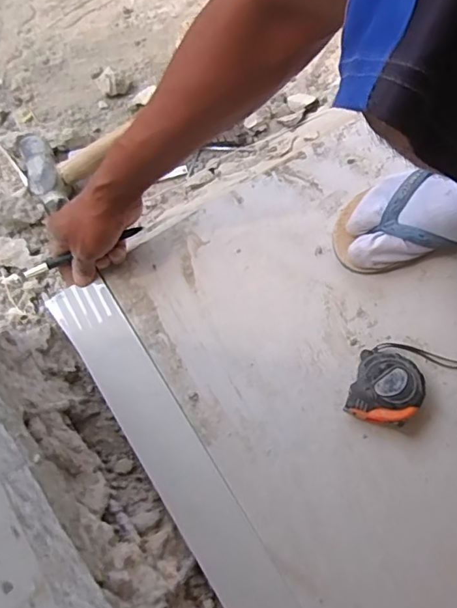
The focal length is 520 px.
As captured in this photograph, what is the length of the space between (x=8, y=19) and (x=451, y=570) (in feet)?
3.142

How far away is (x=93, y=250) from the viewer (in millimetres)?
537

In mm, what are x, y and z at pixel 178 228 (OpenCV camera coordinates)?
(-52, -91, 605)

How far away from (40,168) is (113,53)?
0.764 feet

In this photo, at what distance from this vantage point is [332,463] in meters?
0.526

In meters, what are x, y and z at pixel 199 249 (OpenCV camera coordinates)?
(-0.028, -0.066, 0.595)

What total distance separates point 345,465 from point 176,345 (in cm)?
21.3

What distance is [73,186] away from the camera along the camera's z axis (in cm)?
66.7

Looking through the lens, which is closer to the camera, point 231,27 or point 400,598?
point 231,27

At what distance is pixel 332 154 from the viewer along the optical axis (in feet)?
2.004

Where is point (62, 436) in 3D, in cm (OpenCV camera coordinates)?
(-14.0, 11.1, 48.6)

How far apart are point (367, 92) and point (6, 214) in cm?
57.3

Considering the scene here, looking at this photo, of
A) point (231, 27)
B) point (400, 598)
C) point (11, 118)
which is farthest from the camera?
point (11, 118)

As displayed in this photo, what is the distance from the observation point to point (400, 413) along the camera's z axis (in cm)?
49.9

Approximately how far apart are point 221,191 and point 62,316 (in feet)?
0.745

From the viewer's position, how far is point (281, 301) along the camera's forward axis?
0.572m

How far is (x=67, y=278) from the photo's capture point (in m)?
0.594

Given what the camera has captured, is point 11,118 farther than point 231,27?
Yes

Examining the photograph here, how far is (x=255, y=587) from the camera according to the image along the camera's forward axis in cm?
49.0

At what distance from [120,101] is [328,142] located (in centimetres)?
30.4

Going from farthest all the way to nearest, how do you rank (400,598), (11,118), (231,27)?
1. (11,118)
2. (400,598)
3. (231,27)

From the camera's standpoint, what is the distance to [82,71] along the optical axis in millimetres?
760
